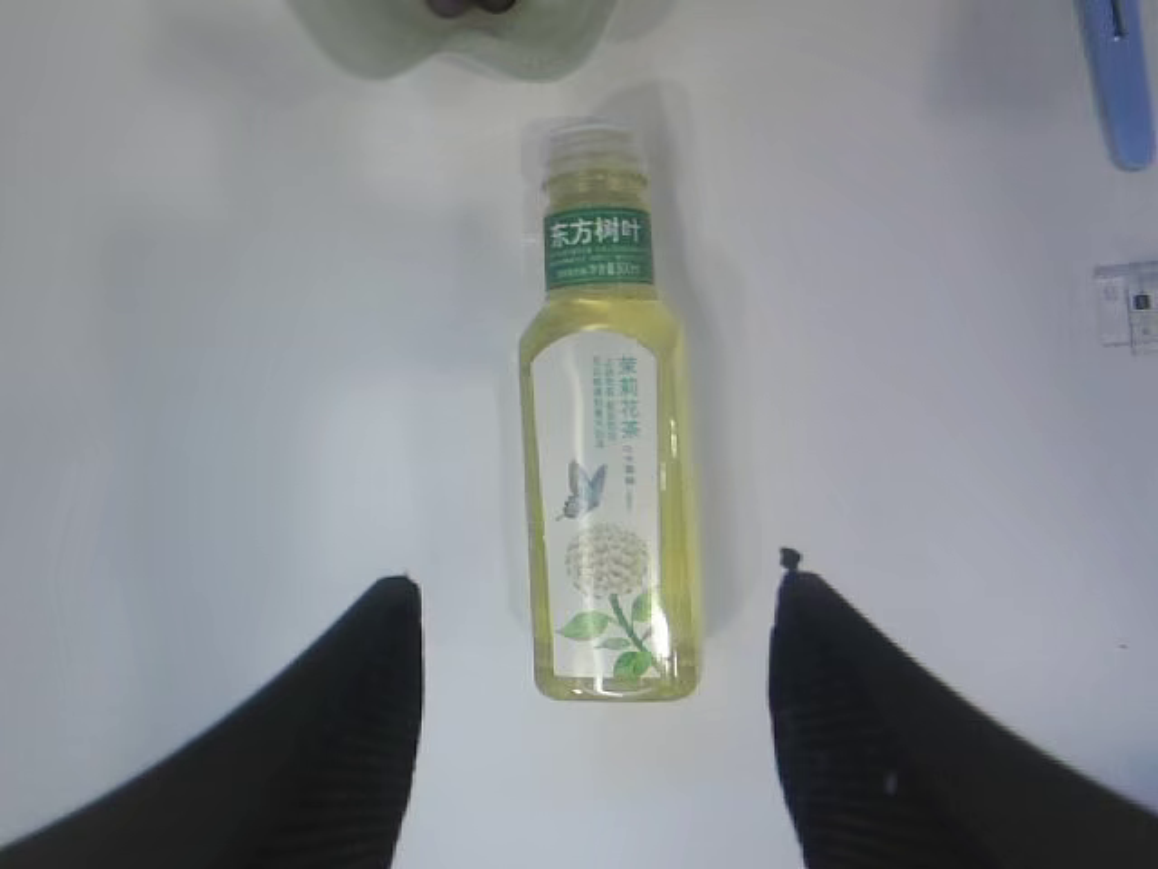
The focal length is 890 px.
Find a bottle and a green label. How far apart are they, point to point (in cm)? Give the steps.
Bottle: pixel (601, 352), depth: about 30.8 cm
Green label: pixel (597, 245), depth: about 31.9 cm
Difference across the image: about 3.9 cm
Depth difference = 31.9 - 30.8 = 1.1 cm
Distance = sqrt(difference across the image^2 + depth difference^2) = sqrt(3.9^2 + 1.1^2) = 4.1 cm
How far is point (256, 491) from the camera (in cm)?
39.3
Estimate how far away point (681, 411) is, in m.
0.319
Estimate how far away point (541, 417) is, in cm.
31.3
